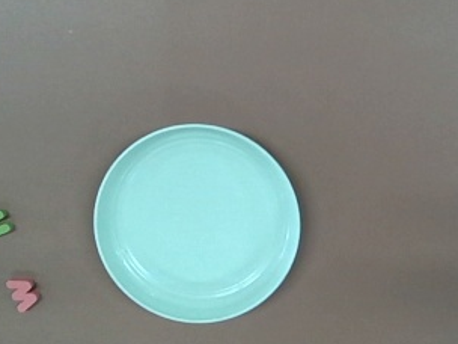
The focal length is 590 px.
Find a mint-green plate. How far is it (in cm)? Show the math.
Location: (195, 215)
Edges: (94, 223), (299, 223)
Size in pixels = 299 − 94 = 205 px
Real size ≈ 19.8 cm
Depth = focal length × real size ÷ size in pixels = 590 × 19.8 ÷ 205 = 57.0 cm
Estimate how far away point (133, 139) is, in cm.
57.2
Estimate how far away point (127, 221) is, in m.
0.579
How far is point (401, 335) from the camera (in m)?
0.604
